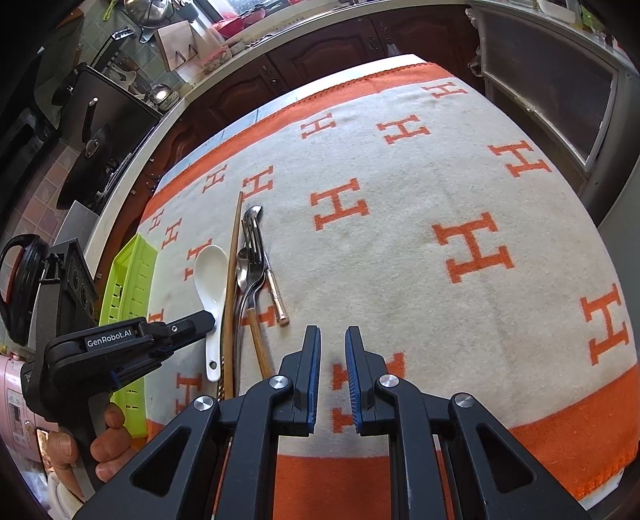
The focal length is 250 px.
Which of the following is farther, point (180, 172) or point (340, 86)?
point (180, 172)

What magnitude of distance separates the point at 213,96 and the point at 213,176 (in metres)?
0.661

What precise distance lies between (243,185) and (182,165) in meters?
0.344

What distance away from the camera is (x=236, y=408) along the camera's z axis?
0.222 ft

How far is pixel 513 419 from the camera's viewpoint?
93 millimetres

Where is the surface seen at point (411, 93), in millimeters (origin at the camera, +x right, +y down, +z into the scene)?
(104, -233, 239)

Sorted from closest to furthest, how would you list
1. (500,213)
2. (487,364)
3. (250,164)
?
(487,364)
(500,213)
(250,164)

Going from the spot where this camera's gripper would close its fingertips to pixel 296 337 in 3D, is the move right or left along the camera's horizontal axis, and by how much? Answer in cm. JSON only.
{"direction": "left", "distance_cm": 2.6}

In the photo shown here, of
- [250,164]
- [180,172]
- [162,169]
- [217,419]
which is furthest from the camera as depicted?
[162,169]

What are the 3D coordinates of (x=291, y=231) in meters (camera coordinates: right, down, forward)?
(-0.035, -0.039, 0.214)

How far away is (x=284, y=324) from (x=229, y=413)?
11.5 cm

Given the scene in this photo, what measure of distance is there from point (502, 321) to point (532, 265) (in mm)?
46

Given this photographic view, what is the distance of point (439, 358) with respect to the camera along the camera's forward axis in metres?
0.128

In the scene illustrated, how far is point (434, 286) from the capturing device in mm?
146

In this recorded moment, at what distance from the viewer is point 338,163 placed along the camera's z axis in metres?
0.228

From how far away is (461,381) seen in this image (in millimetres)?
117

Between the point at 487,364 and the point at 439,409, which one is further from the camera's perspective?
the point at 487,364

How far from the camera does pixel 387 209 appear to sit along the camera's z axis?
0.184 metres

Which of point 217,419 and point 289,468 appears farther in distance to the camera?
point 289,468

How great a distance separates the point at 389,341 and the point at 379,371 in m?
0.058

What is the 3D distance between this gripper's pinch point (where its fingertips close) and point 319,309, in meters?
0.046

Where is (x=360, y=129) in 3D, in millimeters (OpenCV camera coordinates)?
(33, -164, 240)

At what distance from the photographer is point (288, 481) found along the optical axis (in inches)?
4.96

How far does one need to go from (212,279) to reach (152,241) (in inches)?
10.20

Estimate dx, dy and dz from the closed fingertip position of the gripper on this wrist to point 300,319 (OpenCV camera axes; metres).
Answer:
(-0.023, -0.004, 0.046)

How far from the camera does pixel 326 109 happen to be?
0.949 feet

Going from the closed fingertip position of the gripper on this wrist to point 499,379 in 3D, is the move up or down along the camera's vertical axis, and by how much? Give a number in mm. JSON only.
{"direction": "down", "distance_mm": 23}
